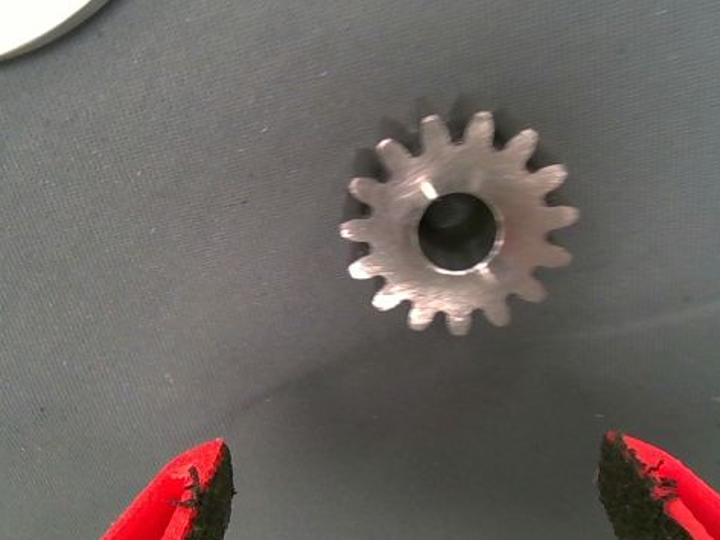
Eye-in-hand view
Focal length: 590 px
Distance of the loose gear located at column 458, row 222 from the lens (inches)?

Roughly 4.6 in from the viewpoint.

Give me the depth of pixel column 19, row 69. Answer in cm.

12.0 cm.

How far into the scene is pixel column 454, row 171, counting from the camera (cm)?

Roughly 10.3 cm.

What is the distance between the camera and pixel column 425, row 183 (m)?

It's roughly 0.104 m from the lens.

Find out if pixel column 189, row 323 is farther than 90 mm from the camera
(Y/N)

Y

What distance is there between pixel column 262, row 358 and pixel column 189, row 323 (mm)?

approx 19 mm

